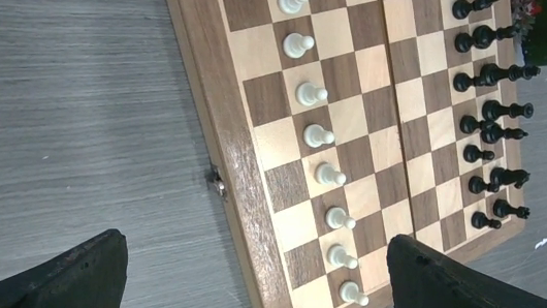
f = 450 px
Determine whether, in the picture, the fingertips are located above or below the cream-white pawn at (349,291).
Above.
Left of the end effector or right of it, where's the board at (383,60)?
Right.
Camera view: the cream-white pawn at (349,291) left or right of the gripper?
Right.
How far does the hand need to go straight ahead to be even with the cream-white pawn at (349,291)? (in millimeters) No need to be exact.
77 millimetres.
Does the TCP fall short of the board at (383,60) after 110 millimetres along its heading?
Yes.
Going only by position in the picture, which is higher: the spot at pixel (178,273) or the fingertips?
The fingertips.
